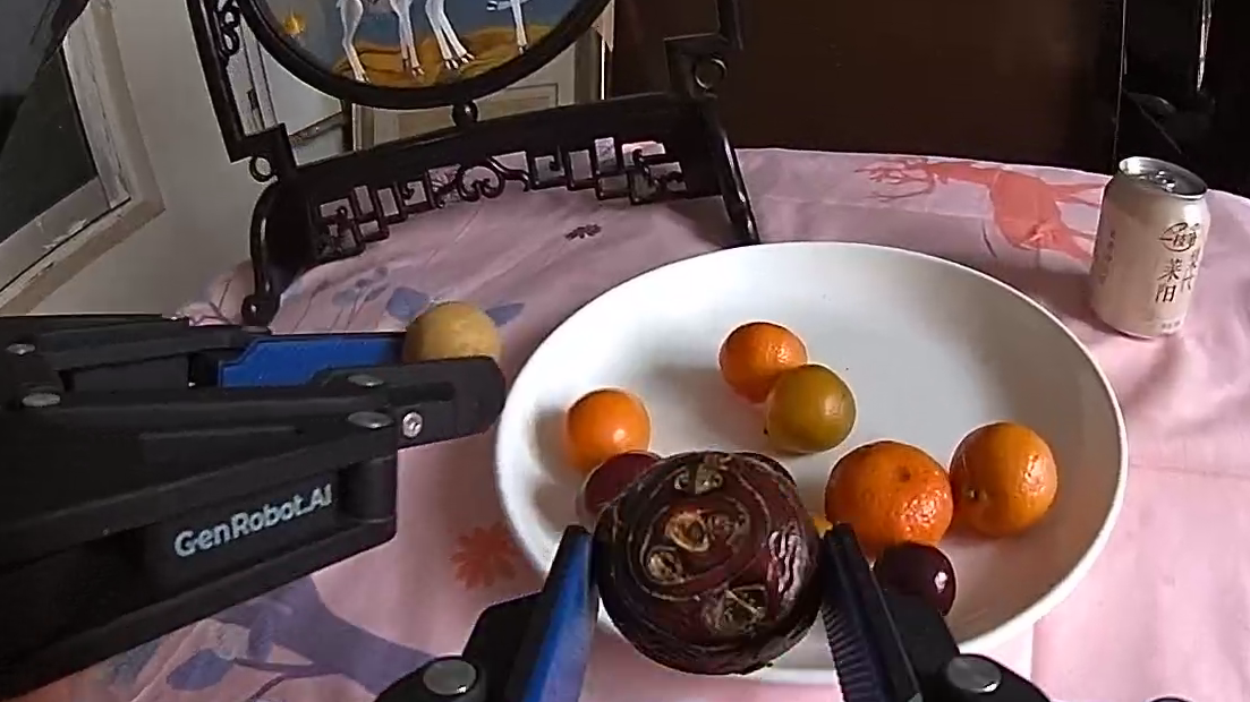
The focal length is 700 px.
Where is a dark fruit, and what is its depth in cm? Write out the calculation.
Position in the image: (711, 561)
Endpoints: (703, 451), (713, 674)
Size in the image = sqrt((713 - 703)**2 + (674 - 451)**2) = 223 px
Real size ~ 3.8 cm
Depth = focal length * real size / size in the image = 700 * 3.8 / 223 = 11.9 cm
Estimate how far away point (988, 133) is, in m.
1.008
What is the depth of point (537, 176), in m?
0.496
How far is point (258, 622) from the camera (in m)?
0.237
